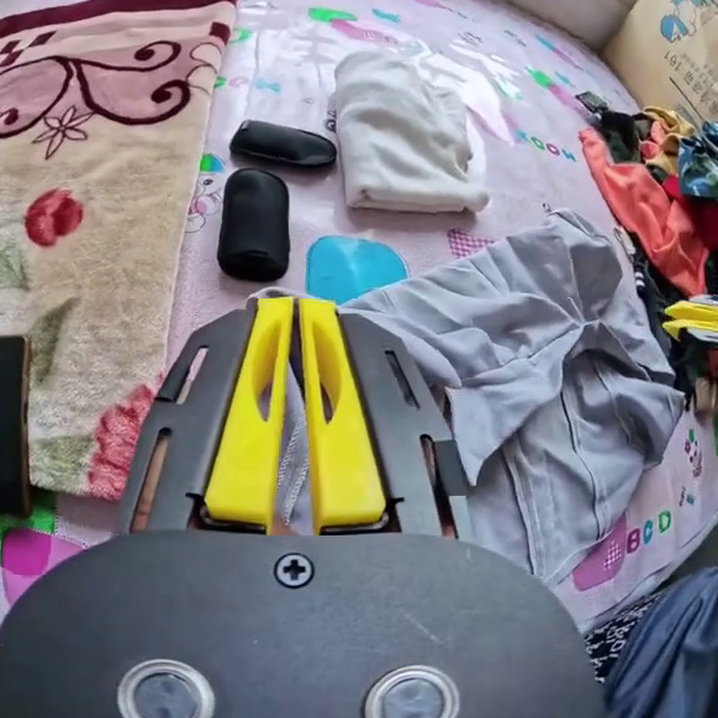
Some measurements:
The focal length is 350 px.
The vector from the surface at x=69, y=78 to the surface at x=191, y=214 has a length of forty-five centimetres.
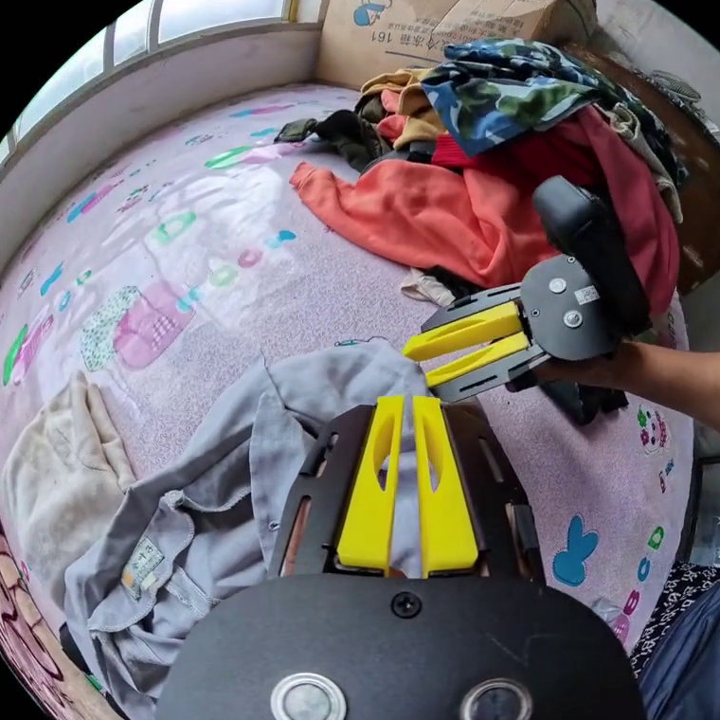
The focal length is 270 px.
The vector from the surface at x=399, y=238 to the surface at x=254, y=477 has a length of thirty-six centimetres.
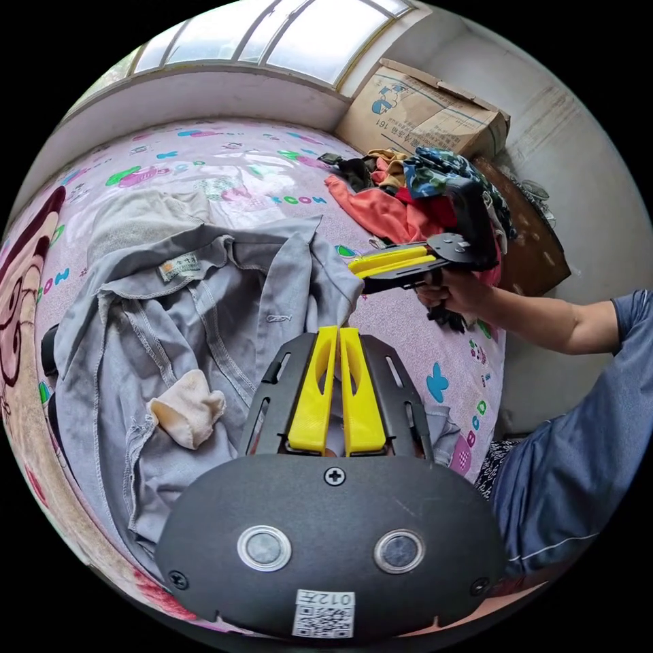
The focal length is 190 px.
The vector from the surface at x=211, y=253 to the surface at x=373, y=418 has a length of thirty centimetres.
